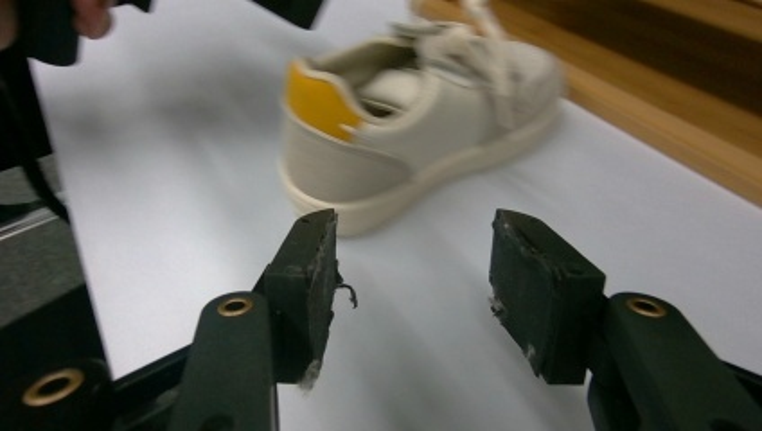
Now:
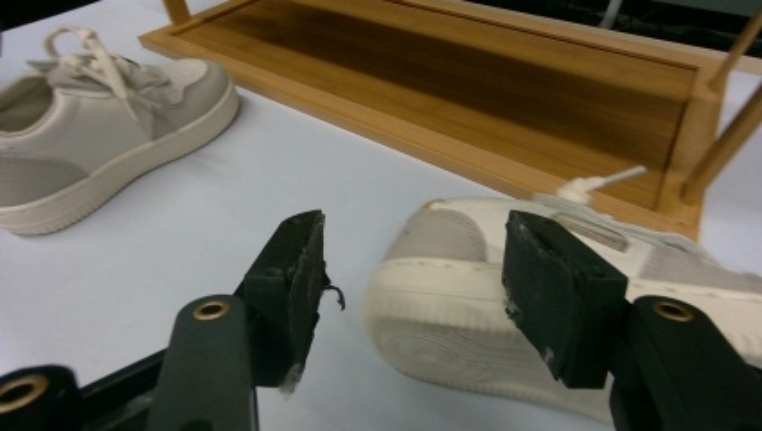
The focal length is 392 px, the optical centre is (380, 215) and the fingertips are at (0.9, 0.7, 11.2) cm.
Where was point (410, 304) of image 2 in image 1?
out of view
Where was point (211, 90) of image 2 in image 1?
[548, 92]
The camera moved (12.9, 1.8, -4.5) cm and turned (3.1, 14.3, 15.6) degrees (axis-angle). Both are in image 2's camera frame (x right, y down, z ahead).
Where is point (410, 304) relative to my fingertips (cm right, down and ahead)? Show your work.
Match in image 1: out of view, so can't triangulate
Depth ≈ 12.3 cm
Right of the camera = (x − centre x) × depth ÷ focal length = (410 − 380) × 12.3 ÷ 392 = 0.9 cm
Down from the camera = (y − centre y) × depth ÷ focal length = (304 − 215) × 12.3 ÷ 392 = 2.8 cm
From the fingertips = (right, down, depth) − fingertips = (0.9, 2.8, 12.3) − (0.9, 0.7, 11.2) = (0.0, 2.1, 1.1) cm
Between the fingers? no
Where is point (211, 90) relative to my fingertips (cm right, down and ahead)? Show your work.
Match in image 1: (548, 92)
Lens distortion: small
Corrected for the turn = (548, 92) rotated by (-3.1, -14.3, -15.6) degrees = (408, 97)
Parallax in x = 408 − 211 = 197 px
Pixels from centre = 408 − 380 = 28 px
Depth = (focal length × move right − pixels from centre × move ahead) ÷ parallax = (392 × 12.9 − 28 × (-4.5)) ÷ 197 = (5056.8 − (-126)) ÷ 197 = 5182.8 ÷ 197 = 26.3 cm
Right of the camera = (x − centre x) × depth ÷ focal length = (211 − 380) × 26.3 ÷ 392 = -11.3 cm
Down from the camera = (y − centre y) × depth ÷ focal length = (90 − 215) × 26.3 ÷ 392 = -8.4 cm
From the fingertips = (right, down, depth) − fingertips = (-11.3, -8.4, 26.3) − (0.9, 0.7, 11.2) = (-12.2, -9.1, 15.1) cm
Between the fingers? no
